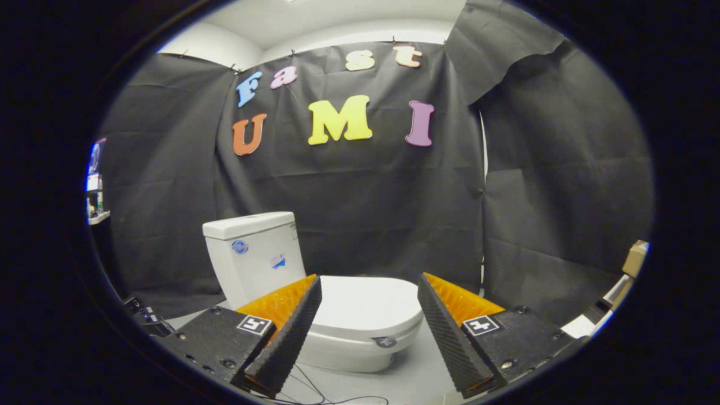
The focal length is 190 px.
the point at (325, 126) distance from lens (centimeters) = 104.9
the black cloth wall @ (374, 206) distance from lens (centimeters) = 109.4
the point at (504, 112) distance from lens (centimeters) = 57.5
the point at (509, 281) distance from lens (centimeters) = 58.2
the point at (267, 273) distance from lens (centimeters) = 53.4
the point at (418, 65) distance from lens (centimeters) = 87.8
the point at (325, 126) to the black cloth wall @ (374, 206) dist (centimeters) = 61.6
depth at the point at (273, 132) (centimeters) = 112.7
